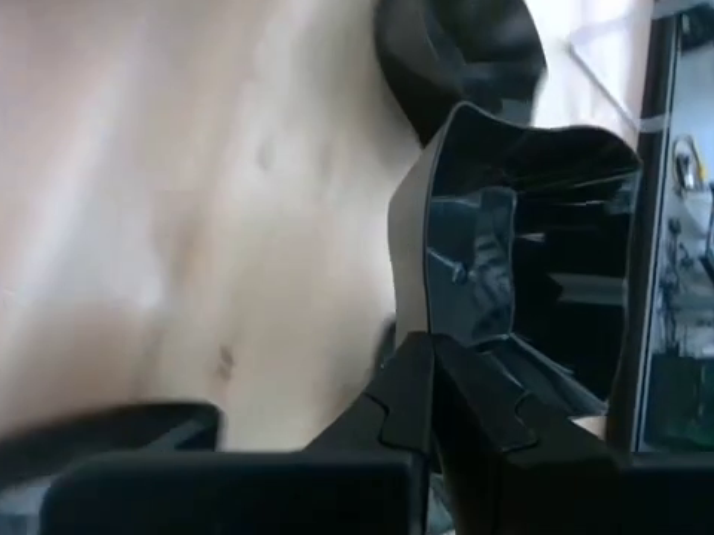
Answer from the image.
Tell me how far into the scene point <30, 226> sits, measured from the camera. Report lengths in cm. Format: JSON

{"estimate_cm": 13.7}

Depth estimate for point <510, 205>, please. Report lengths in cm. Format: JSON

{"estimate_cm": 14.7}

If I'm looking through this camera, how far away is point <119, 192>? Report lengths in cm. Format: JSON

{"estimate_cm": 15.1}

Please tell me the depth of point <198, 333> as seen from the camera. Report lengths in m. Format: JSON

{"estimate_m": 0.165}

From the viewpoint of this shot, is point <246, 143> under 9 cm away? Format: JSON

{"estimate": false}

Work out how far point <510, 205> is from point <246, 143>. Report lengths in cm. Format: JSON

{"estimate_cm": 9.6}

